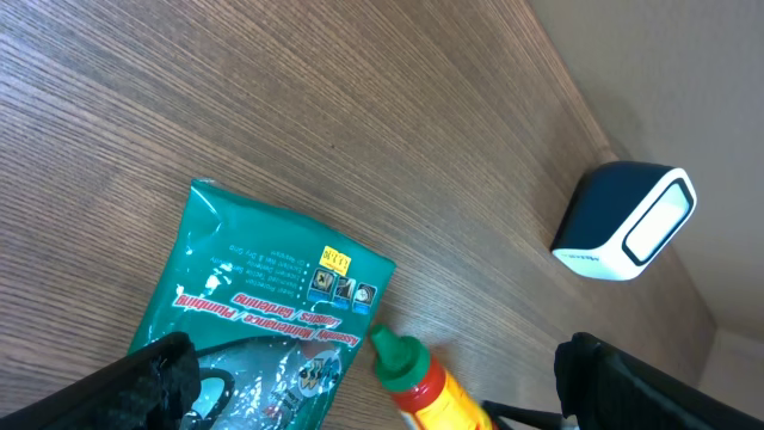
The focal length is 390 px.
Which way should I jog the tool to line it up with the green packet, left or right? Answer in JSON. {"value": "left"}
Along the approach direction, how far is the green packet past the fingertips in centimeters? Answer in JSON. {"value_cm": 11}
